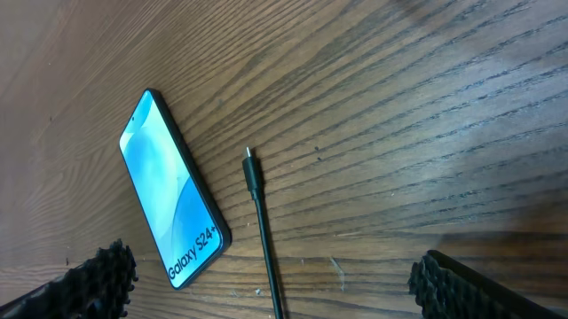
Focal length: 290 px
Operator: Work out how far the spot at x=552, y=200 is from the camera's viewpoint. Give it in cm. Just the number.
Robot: 10.1
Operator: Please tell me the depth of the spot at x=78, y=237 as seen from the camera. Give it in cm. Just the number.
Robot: 35.1
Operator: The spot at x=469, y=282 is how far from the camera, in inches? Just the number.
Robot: 2.9
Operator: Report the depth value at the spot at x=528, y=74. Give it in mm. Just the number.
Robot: 106
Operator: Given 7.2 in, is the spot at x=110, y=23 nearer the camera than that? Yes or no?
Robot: No.
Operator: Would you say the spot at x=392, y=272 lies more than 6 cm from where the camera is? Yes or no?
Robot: Yes.
